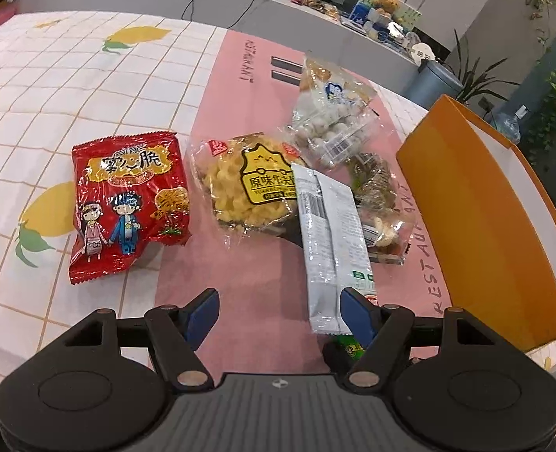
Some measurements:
(1) From the camera, how far is the spot at pixel 104,22? Give it in mm.
Solution: approximately 333 mm
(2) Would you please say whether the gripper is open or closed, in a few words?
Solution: The gripper is open.
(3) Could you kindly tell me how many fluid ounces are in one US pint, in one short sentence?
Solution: There are 16 US fluid ounces in one US pint.
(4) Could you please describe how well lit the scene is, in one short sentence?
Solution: The scene is brightly lit, and the items on the table are easy to see.
(5) At what distance from the camera does the lemon-print tablecloth at 63,80 appear? Give it in mm.
Solution: approximately 234 mm
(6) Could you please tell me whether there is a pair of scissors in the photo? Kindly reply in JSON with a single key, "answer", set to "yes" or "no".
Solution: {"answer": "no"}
(7) Now find how far the lemon-print tablecloth at 63,80 is from the orange box at 485,213. Give it in mm.
Solution: approximately 466 mm
